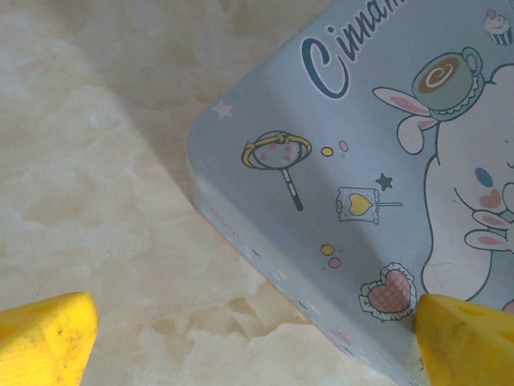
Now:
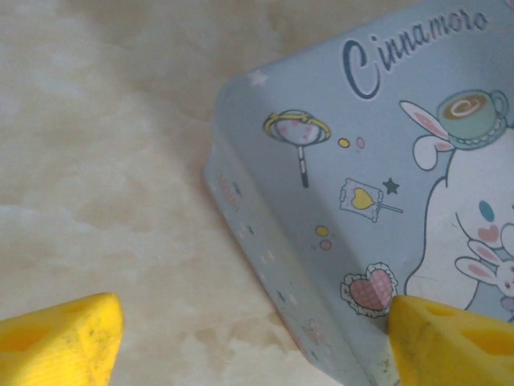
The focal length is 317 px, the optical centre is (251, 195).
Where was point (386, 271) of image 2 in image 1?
moved
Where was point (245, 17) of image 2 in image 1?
[194, 0]
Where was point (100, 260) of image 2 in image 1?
[52, 257]
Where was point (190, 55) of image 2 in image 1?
[138, 45]
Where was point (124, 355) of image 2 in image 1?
hidden
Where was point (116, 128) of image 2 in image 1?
[63, 124]
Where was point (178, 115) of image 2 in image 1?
[127, 106]
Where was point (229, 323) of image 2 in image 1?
[187, 313]
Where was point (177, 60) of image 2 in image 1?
[123, 51]
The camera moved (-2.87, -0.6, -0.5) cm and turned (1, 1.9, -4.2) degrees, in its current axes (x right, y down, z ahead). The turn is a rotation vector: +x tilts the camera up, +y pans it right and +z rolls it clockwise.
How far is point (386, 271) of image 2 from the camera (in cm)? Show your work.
Match in image 1: it moved, so can't triangulate
Depth ≈ 9.8 cm
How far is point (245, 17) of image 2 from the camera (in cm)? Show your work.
Match in image 1: (194, 0)
Lens distortion: small
With the camera's turn undone = (194, 0) rotated by (-1, -1.9, 4.2) degrees = (198, 2)
Disparity in x = 198 - 245 = -47 px
Pixels from centre = 198 - 251 = -53 px
Depth = (focal length * move right - pixels from centre * move ahead) / disparity = (317 * (-2.87) - (-53) * (-0.5)) / (-47) = (-909.79 - 26.5) / (-47) = -936.29 / (-47) = 19.9 cm
